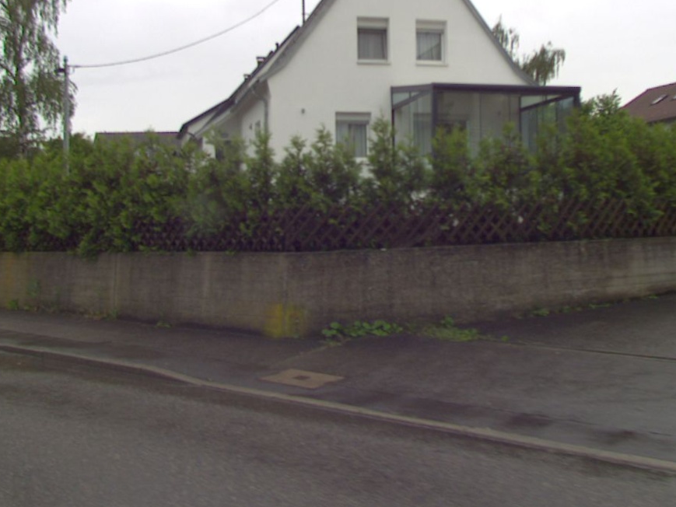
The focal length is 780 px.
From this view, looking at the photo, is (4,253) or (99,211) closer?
(99,211)

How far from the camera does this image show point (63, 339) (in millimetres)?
10909

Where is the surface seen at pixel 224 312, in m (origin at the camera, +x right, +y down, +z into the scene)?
(-1.51, 0.77, 10.34)

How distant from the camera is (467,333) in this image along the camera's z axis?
1005cm

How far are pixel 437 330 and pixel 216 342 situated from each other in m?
2.84

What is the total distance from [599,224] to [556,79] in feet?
124

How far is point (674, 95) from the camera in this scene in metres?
52.6

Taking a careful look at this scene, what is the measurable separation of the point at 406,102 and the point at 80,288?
10.9m

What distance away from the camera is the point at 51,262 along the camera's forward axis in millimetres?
13196

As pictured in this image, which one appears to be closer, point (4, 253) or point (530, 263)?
point (530, 263)

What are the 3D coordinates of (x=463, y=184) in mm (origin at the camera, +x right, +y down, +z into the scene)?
(1680, -901, 10457)

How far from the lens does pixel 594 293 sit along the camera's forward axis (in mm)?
10982

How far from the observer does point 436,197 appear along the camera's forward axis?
34.8 ft

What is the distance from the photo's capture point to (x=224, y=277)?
10.4 metres

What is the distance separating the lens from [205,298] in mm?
10616

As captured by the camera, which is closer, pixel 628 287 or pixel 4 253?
pixel 628 287

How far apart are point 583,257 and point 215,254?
512cm

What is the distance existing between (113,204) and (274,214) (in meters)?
3.37

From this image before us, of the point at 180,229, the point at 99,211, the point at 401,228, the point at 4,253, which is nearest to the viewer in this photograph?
the point at 401,228

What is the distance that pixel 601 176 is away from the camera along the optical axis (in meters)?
11.5

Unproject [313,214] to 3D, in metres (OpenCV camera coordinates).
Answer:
(-0.32, -0.49, 9.98)

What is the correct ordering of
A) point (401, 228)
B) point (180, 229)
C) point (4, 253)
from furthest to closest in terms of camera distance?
point (4, 253), point (180, 229), point (401, 228)

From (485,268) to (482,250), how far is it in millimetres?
306
